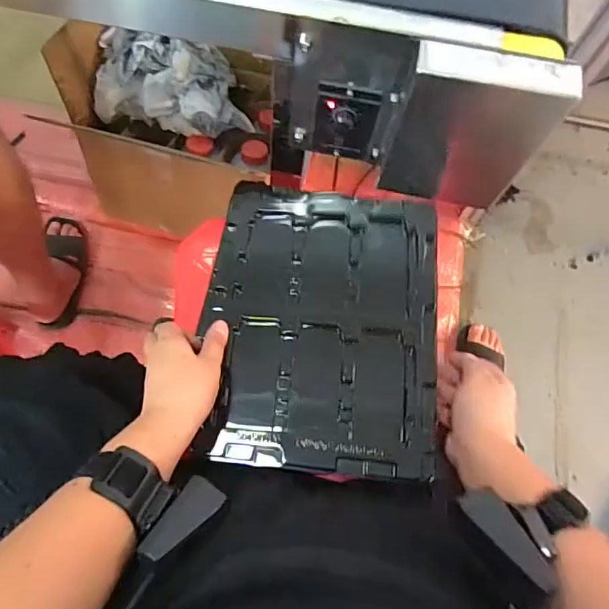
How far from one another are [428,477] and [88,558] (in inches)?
10.91

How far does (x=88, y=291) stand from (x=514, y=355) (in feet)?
3.078

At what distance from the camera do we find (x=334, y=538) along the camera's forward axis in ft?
1.102

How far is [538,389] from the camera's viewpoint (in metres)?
1.112

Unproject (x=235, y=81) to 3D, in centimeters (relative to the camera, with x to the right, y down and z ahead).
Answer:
(-14.5, -46.6, 102.0)

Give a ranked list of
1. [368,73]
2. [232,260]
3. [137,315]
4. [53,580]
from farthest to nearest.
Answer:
[137,315] > [232,260] > [368,73] > [53,580]

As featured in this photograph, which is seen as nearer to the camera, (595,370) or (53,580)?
(53,580)

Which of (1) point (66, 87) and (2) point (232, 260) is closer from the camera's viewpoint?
(2) point (232, 260)

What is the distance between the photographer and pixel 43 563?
288 mm

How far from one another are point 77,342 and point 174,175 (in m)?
0.411

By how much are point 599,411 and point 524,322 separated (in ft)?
0.758

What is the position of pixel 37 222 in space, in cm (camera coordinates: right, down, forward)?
(-49.2, -15.2, 88.9)

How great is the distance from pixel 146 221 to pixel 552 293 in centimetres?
94.0

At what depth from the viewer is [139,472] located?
343 millimetres

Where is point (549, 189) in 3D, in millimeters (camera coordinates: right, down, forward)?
(605, -288, 1283)

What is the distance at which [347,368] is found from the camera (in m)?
0.486

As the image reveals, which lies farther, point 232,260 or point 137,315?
point 137,315

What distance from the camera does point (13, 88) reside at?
4.492ft

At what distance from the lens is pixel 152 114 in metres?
0.885

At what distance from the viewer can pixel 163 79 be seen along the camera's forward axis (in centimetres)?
87.3

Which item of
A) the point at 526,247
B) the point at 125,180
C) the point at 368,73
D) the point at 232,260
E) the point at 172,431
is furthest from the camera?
the point at 526,247

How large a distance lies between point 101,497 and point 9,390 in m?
0.236

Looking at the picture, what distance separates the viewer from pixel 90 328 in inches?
42.01
